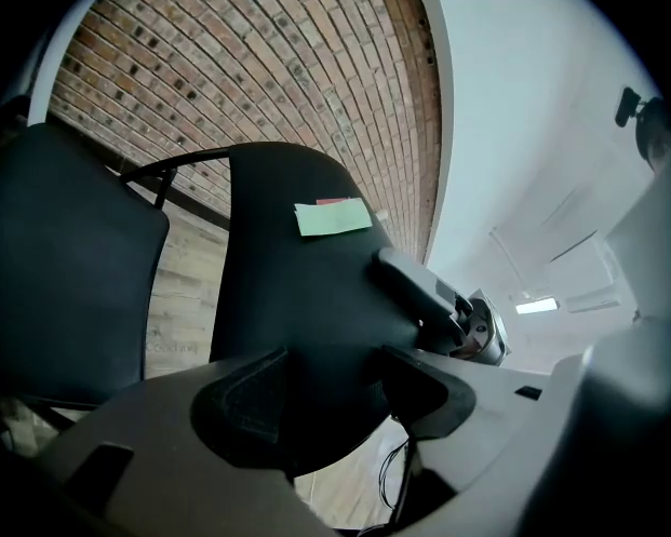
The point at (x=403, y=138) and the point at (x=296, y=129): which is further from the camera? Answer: I'd go with the point at (x=403, y=138).
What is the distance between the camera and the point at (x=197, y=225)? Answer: Close to 68.3 centimetres.
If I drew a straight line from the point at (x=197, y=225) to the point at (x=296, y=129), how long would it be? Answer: They're about 67.6 centimetres apart.
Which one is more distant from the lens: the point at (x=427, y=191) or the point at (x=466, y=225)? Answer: The point at (x=466, y=225) is the farther one.
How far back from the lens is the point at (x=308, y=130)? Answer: That's 56.8 centimetres.
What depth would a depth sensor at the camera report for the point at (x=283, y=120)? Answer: I'd estimate 50.0 centimetres.
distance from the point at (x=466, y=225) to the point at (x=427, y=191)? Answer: Around 88.8 centimetres.
